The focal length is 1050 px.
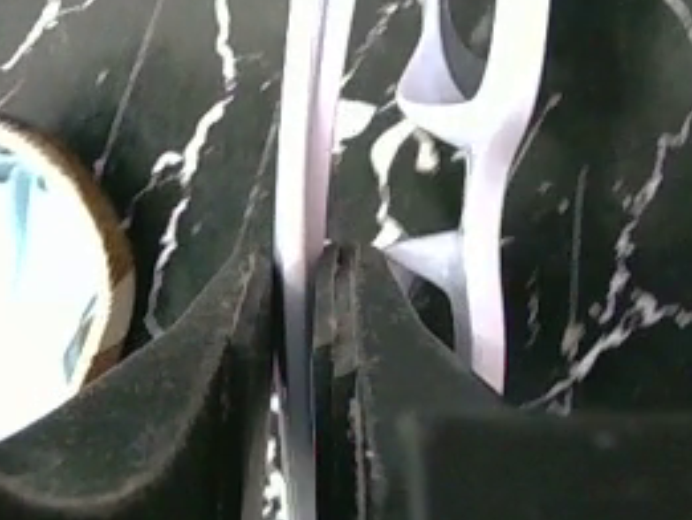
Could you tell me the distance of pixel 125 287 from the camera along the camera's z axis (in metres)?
0.21

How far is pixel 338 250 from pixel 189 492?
74 mm

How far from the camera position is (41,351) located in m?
0.22

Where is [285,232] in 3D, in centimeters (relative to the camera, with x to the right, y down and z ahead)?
(-0.8, -0.4, 13.5)

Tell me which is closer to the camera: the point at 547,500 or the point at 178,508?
the point at 547,500

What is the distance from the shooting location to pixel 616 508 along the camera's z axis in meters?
0.03

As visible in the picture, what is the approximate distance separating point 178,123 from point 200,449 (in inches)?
5.48

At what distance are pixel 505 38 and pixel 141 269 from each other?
0.12 meters

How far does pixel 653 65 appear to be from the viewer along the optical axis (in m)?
0.15

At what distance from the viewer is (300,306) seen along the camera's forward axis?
0.437 feet

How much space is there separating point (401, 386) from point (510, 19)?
1.92 inches

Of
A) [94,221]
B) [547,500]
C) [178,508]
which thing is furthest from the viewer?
[94,221]

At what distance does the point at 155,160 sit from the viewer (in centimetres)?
21.3

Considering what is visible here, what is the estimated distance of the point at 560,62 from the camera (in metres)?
0.16

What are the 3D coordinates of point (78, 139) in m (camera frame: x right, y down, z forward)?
(-0.058, -0.026, 0.225)

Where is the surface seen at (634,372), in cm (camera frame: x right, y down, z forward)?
(4.5, 1.7, 16.4)

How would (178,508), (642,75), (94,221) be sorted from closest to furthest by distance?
(178,508), (642,75), (94,221)

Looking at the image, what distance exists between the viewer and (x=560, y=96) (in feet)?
0.53

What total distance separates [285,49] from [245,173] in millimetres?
26

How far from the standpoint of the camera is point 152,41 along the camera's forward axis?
0.21 m

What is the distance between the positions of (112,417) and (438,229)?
101 millimetres
